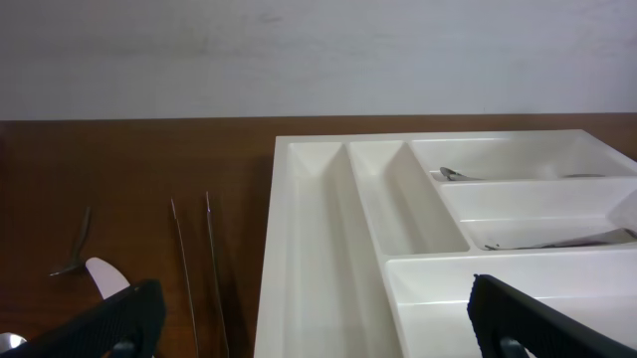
Were the thin metal utensil near (171, 198) dragged directly toward the gripper, would it drift left or right in this view?
A) right
B) left
A)

Looking at this photo's reflection in a mirror, which side of the picture is the thin metal utensil near (171, 198) on, left or right?
A) left
B) right
B)

